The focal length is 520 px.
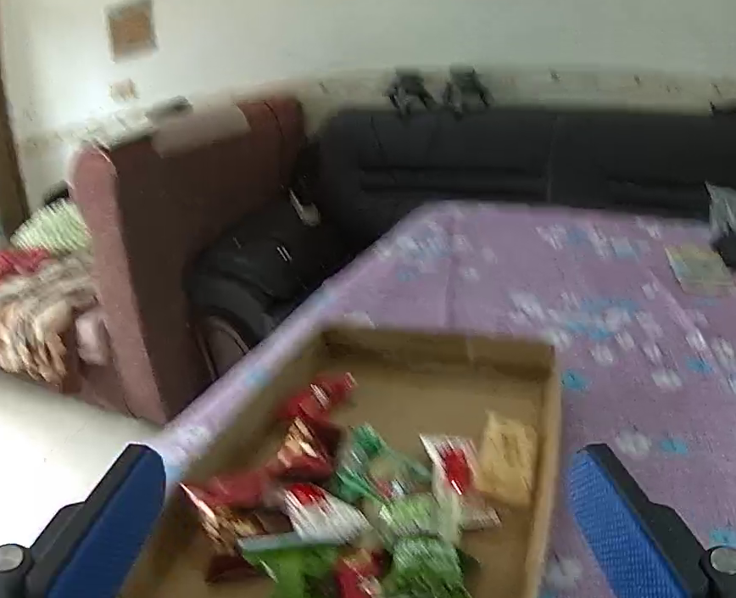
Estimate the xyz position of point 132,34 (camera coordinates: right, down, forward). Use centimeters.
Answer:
(-110.5, -125.2, 205.8)

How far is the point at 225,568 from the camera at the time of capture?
24.8 centimetres

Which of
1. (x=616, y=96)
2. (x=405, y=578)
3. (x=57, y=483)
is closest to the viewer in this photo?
(x=405, y=578)

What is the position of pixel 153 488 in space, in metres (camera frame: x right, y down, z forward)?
(-0.046, 0.040, 0.100)

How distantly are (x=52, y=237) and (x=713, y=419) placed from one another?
2.470 metres

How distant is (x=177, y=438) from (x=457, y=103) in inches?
59.86

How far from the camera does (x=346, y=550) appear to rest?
0.265 m

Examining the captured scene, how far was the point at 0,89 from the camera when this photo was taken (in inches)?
93.32

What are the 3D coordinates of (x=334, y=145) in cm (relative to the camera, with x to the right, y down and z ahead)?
(-11.3, -52.0, 171.8)

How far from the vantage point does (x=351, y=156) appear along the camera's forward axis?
5.557 ft

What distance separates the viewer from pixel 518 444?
0.322m

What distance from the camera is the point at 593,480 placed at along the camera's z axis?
98 millimetres

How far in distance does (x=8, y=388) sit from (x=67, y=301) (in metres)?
0.659

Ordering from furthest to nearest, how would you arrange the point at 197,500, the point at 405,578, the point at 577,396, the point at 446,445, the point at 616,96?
the point at 616,96
the point at 577,396
the point at 446,445
the point at 197,500
the point at 405,578

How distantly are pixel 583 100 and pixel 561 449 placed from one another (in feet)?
5.193

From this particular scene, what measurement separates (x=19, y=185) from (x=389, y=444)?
3.223 meters

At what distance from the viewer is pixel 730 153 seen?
127.2 cm

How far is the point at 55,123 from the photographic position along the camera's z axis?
7.980ft

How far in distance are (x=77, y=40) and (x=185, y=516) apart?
2775mm

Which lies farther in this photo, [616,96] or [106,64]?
[106,64]

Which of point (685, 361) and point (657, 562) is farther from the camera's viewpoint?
point (685, 361)

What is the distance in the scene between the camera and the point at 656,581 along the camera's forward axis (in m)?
0.067

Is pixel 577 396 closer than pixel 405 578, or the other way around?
pixel 405 578
